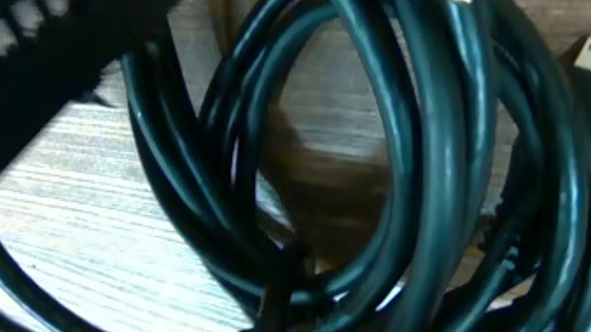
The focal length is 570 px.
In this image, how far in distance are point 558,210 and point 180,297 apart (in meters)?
0.141

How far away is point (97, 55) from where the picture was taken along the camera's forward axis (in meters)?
0.095

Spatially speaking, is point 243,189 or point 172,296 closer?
point 243,189

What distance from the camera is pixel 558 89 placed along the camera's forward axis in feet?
0.274

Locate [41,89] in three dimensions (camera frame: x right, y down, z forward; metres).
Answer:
(-0.039, -0.012, 0.090)

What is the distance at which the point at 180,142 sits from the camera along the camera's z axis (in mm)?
140

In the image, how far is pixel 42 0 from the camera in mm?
86

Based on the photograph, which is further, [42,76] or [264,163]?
[264,163]

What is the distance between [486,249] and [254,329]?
0.043m

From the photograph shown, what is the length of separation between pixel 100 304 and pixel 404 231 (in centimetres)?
16.9

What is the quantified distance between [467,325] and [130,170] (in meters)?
0.126

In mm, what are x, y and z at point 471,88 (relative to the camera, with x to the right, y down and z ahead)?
(25, -11, 78)

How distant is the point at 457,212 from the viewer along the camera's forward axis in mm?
79

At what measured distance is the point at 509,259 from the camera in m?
0.097

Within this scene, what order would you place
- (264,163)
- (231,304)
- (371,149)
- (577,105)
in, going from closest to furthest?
1. (577,105)
2. (371,149)
3. (264,163)
4. (231,304)

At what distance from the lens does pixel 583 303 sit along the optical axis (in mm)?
86

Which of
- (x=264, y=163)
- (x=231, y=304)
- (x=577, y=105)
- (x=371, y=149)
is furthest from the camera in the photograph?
(x=231, y=304)

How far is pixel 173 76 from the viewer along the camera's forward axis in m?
0.138

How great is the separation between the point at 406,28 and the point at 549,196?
3.7 cm

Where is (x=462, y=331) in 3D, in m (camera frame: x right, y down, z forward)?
(0.029, 0.029, 0.097)

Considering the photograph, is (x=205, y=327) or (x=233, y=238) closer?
(x=233, y=238)

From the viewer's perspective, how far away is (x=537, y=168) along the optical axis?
0.092 metres
